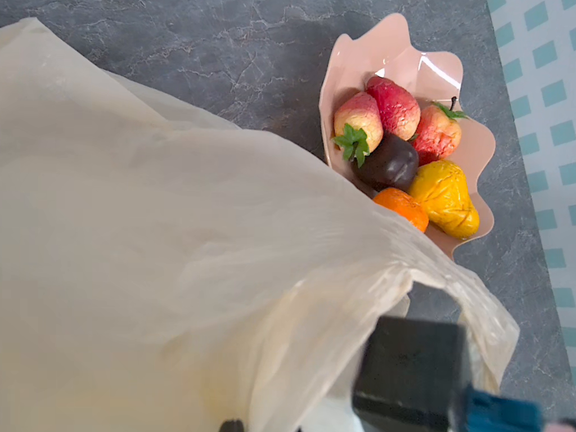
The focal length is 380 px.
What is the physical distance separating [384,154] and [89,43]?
290mm

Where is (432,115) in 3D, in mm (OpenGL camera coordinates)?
(155, 103, -447)

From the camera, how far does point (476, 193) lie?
477 mm

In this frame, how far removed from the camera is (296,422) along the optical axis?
0.275 feet

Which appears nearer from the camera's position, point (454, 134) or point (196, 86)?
point (196, 86)

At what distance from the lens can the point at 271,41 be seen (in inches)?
16.13

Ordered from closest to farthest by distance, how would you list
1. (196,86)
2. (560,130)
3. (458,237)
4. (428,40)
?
1. (196,86)
2. (458,237)
3. (428,40)
4. (560,130)

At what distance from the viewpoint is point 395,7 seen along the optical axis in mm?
542

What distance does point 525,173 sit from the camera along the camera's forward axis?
66.4cm

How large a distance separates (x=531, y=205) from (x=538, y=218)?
54 mm

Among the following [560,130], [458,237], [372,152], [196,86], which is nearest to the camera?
[196,86]

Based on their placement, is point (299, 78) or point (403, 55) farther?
point (403, 55)

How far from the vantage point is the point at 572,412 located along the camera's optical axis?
61.8 centimetres

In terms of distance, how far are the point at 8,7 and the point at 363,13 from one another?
39.2cm

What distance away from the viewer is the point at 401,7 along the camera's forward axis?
0.55 meters

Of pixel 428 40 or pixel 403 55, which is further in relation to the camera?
pixel 428 40

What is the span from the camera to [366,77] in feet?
1.44

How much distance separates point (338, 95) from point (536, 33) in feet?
1.53

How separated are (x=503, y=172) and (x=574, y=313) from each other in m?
0.25

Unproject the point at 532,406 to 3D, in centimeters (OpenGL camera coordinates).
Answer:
(5.8, -4.3, -9.8)

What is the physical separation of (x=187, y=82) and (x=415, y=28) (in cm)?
36.5

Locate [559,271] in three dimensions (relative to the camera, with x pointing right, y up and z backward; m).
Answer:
(0.436, -0.087, -0.678)

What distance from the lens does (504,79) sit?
0.73 metres
